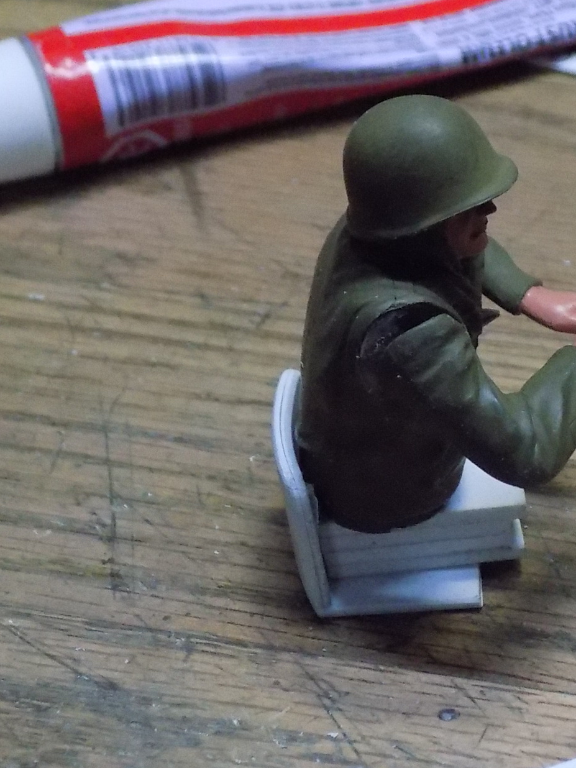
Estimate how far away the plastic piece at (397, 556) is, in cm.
23.8
